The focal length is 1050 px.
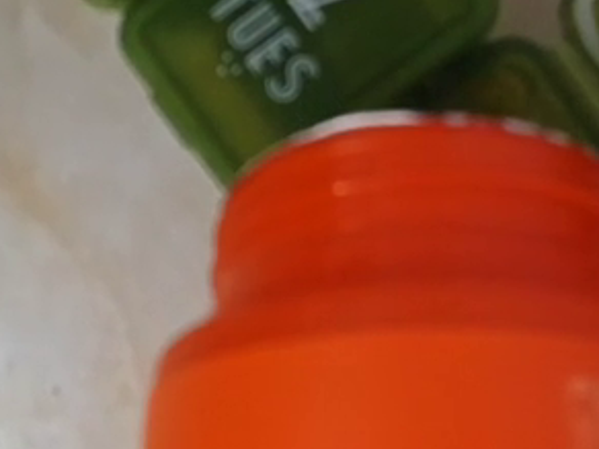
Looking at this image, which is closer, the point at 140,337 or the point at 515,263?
the point at 515,263

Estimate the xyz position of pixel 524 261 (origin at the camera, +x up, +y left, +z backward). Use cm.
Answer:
(-0.3, -1.6, -7.5)

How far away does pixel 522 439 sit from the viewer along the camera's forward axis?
65 mm

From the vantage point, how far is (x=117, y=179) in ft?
0.488

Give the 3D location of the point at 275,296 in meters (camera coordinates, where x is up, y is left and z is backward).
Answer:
(-0.005, 0.002, -0.076)

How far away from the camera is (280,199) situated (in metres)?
0.083

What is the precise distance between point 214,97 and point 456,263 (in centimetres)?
5.4

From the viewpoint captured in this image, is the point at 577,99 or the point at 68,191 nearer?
the point at 577,99

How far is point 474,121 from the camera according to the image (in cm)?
8.1

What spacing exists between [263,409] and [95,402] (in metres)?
0.083

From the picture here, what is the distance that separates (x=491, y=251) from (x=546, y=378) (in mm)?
12

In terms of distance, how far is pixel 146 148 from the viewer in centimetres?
14.8

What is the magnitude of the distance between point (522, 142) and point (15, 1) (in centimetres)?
9.7

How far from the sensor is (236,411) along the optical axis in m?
0.071

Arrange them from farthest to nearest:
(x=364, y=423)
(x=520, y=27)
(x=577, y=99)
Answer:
1. (x=520, y=27)
2. (x=577, y=99)
3. (x=364, y=423)

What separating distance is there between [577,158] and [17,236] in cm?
9.3

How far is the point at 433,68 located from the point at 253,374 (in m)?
0.058

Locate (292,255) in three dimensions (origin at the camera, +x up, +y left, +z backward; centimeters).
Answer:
(-0.2, 0.1, -7.9)

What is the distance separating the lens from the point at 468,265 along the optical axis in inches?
2.89

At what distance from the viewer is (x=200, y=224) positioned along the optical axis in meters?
0.147

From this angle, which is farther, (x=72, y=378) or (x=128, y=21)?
(x=72, y=378)

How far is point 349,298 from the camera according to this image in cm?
7.1

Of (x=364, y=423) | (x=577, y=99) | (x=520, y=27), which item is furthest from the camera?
(x=520, y=27)
